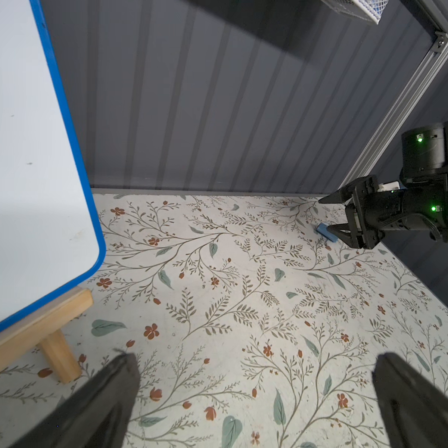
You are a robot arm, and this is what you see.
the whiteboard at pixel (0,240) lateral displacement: Left 15.5 cm
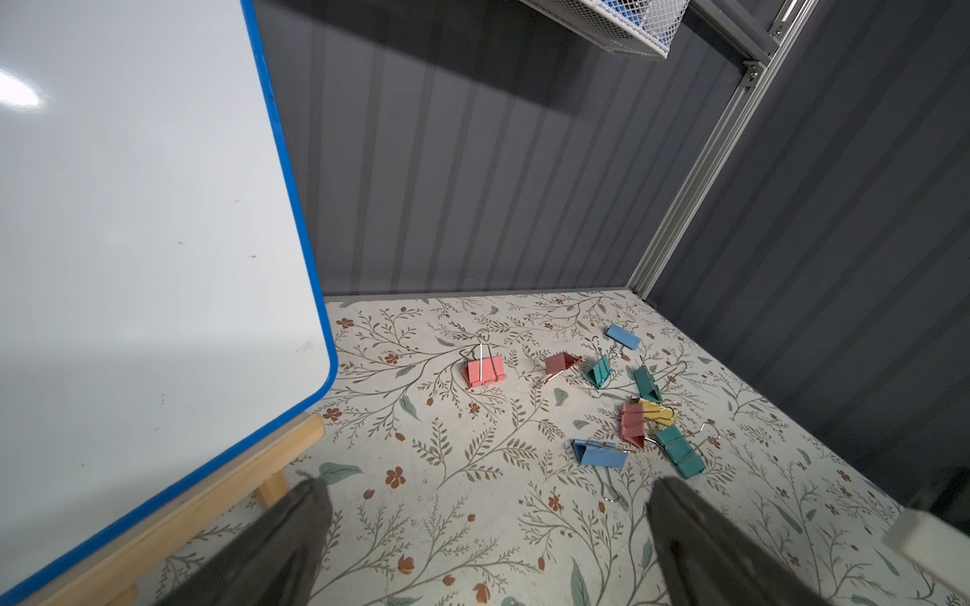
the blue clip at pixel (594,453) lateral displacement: Right 11.0 cm
